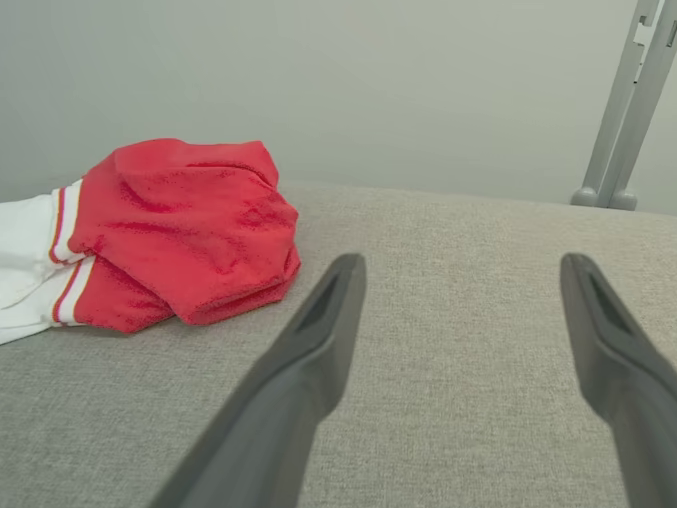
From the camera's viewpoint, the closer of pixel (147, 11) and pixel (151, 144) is pixel (151, 144).
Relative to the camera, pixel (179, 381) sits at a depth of 25.6cm.
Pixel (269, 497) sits 6.6cm from the camera.
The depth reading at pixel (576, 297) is 8.7cm.
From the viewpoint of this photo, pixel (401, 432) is 22.4cm away.
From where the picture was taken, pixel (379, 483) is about 20.7cm away.
